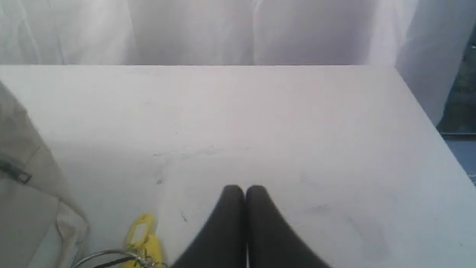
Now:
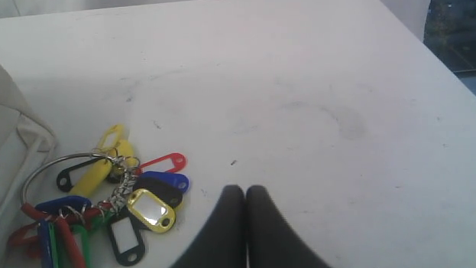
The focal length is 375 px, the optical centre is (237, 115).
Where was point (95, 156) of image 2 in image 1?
[125, 254]
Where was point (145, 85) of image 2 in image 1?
[176, 166]
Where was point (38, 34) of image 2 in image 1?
[78, 90]
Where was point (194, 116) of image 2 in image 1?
hidden
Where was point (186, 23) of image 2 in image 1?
[218, 93]
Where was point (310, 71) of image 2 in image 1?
[337, 170]
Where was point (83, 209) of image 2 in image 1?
out of view
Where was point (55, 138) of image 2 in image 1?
[88, 222]
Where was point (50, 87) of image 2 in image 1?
[86, 157]
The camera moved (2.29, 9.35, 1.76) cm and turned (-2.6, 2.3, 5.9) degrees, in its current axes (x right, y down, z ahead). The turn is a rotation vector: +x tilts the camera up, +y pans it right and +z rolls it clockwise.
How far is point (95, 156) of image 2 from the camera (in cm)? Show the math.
In image 1: (125, 254)
Lens distortion: small
Without the rotation = (125, 254) rotated by (2.6, -2.3, -5.9) degrees = (124, 248)
Shift in y = 248 − 156 = 92 px
Pixels from centre = 248 − 115 = 133 px
Depth = (focal length × move down − pixels from centre × move ahead) / shift = (375 × 9.35 − 133 × 1.76) / 92 = (3506.25 − 234.08) / 92 = 3272.17 / 92 = 35.6 cm
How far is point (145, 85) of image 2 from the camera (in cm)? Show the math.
In image 1: (176, 166)
Lens distortion: small
Without the rotation = (176, 166) rotated by (2.6, -2.3, -5.9) degrees = (166, 156)
Shift in y = 156 − 85 = 71 px
Pixels from centre = 156 − 115 = 41 px
Depth = (focal length × move down − pixels from centre × move ahead) / shift = (375 × 9.35 − 41 × 1.76) / 71 = (3506.25 − 72.16) / 71 = 3434.09 / 71 = 48.4 cm
